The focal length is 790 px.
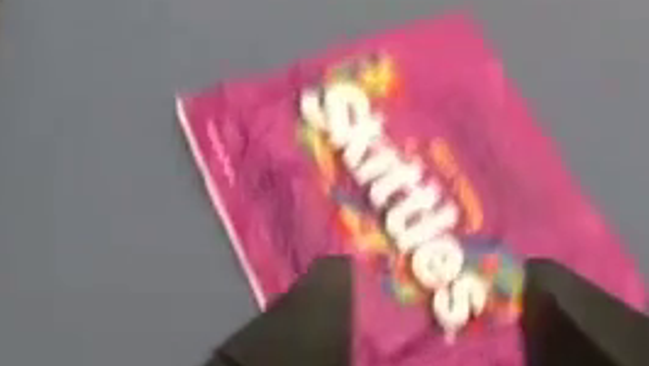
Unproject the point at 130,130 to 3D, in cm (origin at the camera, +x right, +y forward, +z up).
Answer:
(-4.2, 17.3, 1.2)

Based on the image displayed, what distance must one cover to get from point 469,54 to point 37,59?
0.325ft

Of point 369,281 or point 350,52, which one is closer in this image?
point 369,281

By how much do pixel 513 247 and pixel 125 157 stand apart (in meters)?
0.084

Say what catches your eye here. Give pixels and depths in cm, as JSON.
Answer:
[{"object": "magenta packet", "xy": [403, 206], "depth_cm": 16.6}]

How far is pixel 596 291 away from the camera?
0.092 m

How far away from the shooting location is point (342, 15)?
0.620ft

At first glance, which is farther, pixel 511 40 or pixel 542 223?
pixel 511 40

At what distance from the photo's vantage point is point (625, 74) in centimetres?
18.5

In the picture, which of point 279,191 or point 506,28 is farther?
point 506,28

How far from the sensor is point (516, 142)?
17.5 cm

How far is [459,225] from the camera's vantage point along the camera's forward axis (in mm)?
165

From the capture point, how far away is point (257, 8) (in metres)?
0.189

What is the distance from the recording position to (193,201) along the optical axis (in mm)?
167

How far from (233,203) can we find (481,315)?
0.182 ft

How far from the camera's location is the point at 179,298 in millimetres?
158

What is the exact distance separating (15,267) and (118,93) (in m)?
0.043

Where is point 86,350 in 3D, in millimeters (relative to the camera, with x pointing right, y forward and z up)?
(-44, 153, -31)
